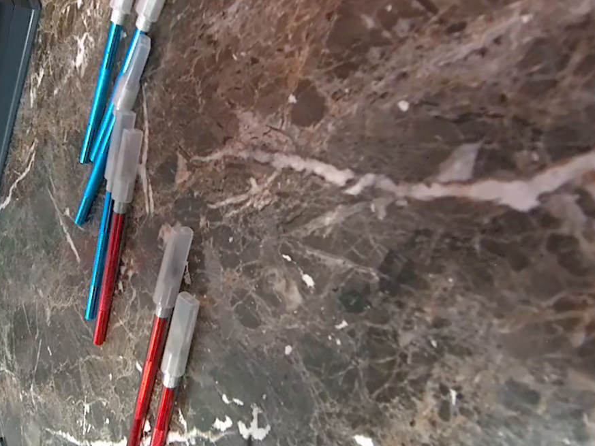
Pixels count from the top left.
What's the z-distance of point (279, 210) from the camera?
A. 148.3 cm B. 74.1 cm C. 37.1 cm D. 18.5 cm
Answer: D
Where along the depth axis is point (401, 411), counting from the camera?
A. 22.1 cm B. 15.4 cm
Answer: B
what is distance of point (92, 352) to the camera
A. 58.4 cm B. 31.4 cm
Answer: B
Which is further off, point (356, 74) or point (555, 200)?
A. point (356, 74) B. point (555, 200)
Answer: A
camera to point (451, 97) longer than camera to point (235, 389)?
A. Yes B. No
Answer: B
What's the distance between point (92, 352) and point (555, 200)?
A. 110.4 cm B. 57.4 cm C. 29.8 cm
Answer: C
Distance of point (235, 389) relative to point (279, 210)?
A. 13.6 cm B. 22.6 cm C. 4.9 cm D. 8.1 cm
Answer: D
